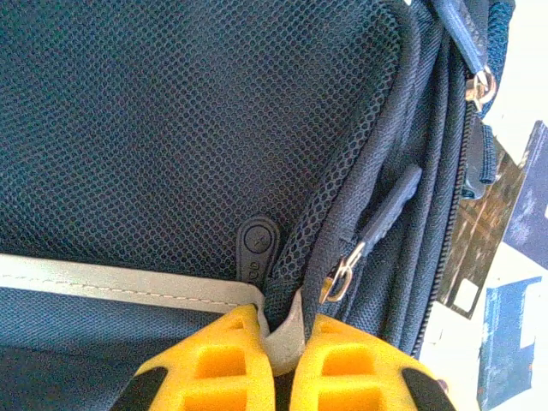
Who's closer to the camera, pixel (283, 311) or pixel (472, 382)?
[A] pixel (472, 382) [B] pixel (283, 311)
B
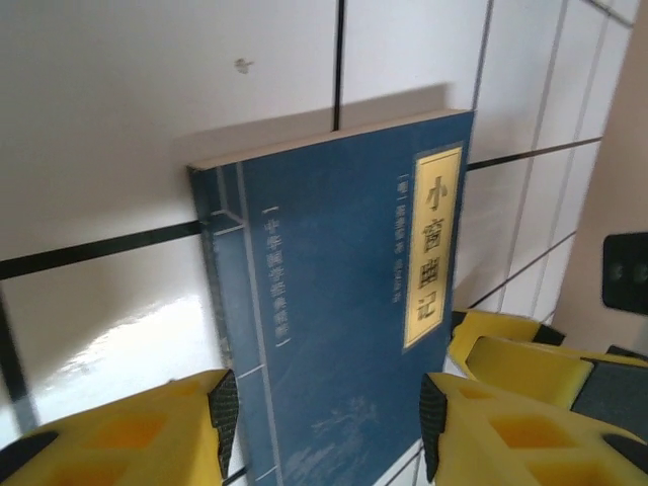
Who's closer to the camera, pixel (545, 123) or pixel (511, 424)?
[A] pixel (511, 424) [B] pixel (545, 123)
A
